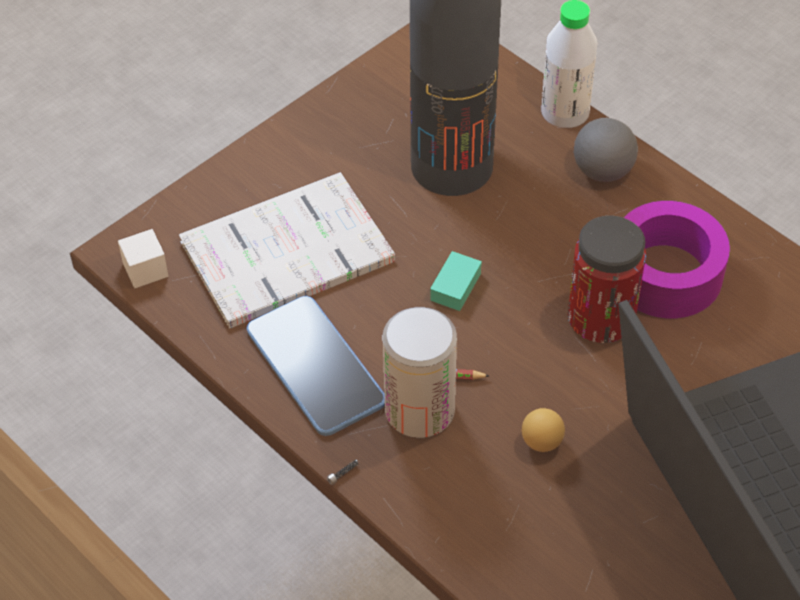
Checking: how far is the ball at column 605, row 149 from my camera right now (cm)? Answer: 167
Depth of the phone at column 316, row 365 from the viewer (cm)? Answer: 157
What's the z-distance of pixel column 728, row 105 from the camera (cm)? Answer: 278
Which is nearer in depth, the jar at column 605, row 276 or pixel column 290, row 598? Answer: jar at column 605, row 276
